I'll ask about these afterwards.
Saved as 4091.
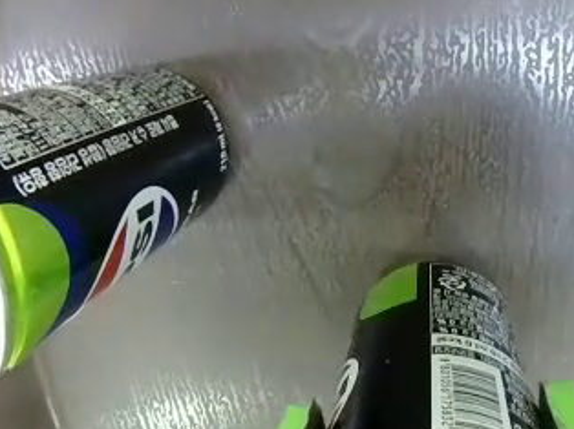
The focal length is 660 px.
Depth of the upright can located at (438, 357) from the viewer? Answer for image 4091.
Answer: Roughly 13.6 centimetres from the viewpoint.
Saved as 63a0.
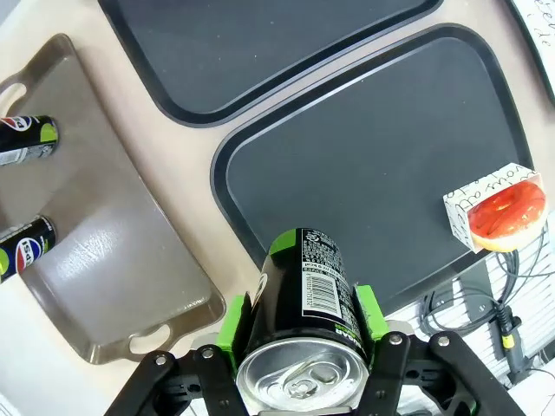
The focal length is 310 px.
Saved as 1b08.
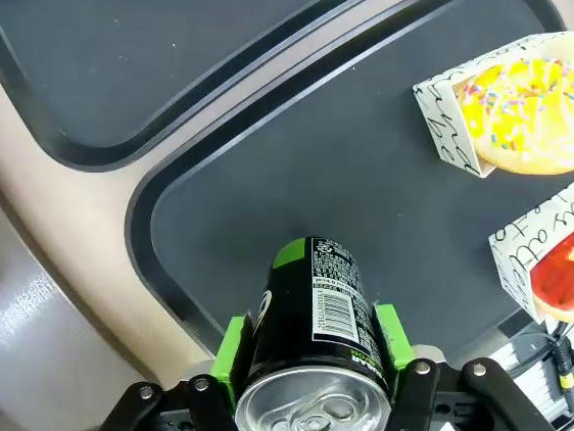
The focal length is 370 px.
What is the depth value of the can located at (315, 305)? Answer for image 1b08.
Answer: It's about 12.7 centimetres away.
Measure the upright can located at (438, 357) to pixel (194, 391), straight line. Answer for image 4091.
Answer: I get 13.5 centimetres.
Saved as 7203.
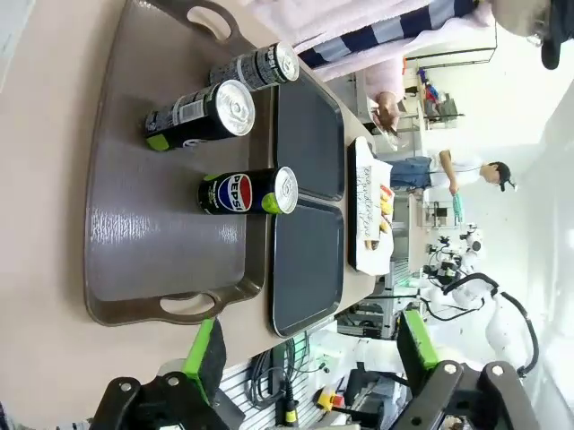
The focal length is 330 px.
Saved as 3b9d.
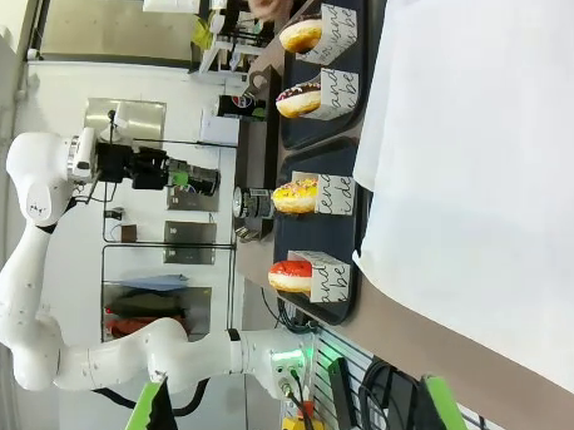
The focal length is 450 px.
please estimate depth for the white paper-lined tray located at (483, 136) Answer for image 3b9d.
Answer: 36.2 centimetres from the camera.
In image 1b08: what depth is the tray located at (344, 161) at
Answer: 22.4 centimetres or so.
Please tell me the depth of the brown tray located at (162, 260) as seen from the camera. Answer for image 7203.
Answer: The camera is 34.7 centimetres from the brown tray located at (162, 260).
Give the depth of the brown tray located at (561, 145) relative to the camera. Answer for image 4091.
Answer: It's 18.8 centimetres away.
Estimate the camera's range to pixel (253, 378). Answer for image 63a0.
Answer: About 10.9 centimetres.
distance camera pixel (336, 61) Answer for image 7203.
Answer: Roughly 73.9 centimetres from the viewpoint.
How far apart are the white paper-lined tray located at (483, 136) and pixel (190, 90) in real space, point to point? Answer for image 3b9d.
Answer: Approximately 287.5 centimetres.
